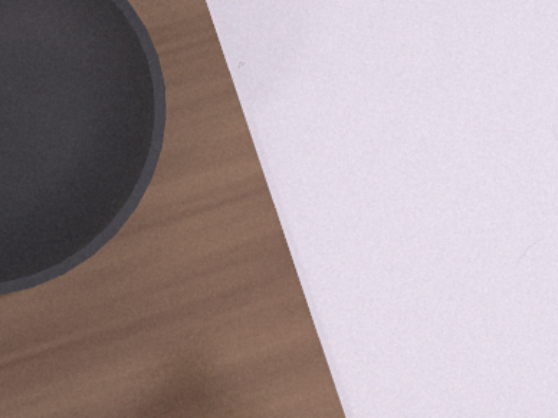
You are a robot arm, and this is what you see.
closer to viewer point (28, 263) vs point (557, 282): point (28, 263)
point (65, 50) ↔ point (28, 263) distance (cm): 6.4
point (252, 134) depth (from camera) (cm): 21.4
camera-to-point (324, 316) distance (cm): 21.0
lens-to-point (447, 52) distance (cm): 22.1
point (117, 364) distance from viewpoint (cm): 20.3
